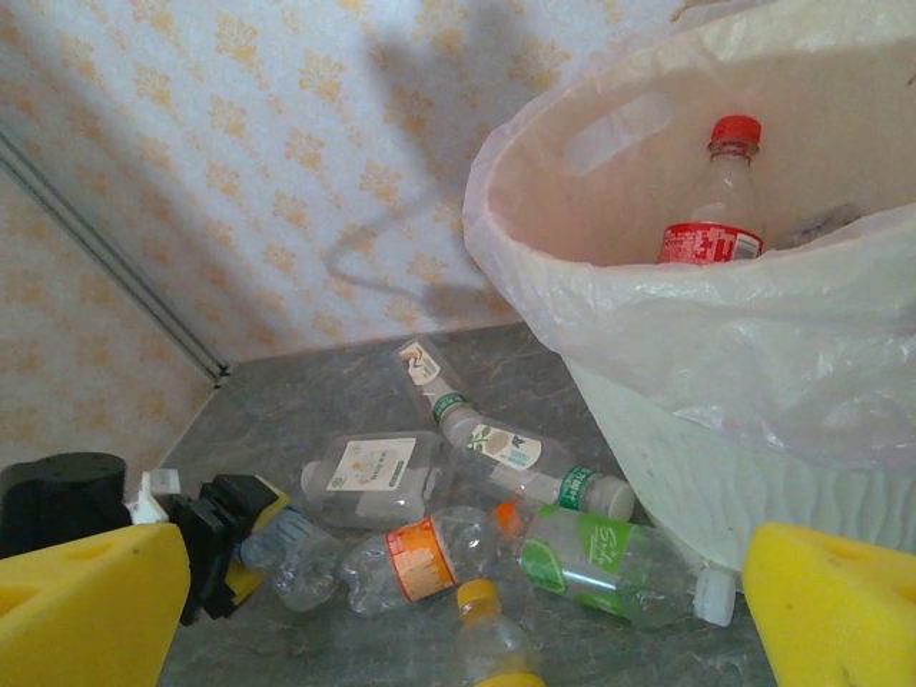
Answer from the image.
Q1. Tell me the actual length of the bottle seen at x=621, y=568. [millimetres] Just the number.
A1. 184

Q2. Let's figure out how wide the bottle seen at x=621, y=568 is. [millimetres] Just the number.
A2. 61

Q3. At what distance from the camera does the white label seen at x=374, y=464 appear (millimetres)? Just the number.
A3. 552

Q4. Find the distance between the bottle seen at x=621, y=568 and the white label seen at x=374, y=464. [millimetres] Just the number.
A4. 266

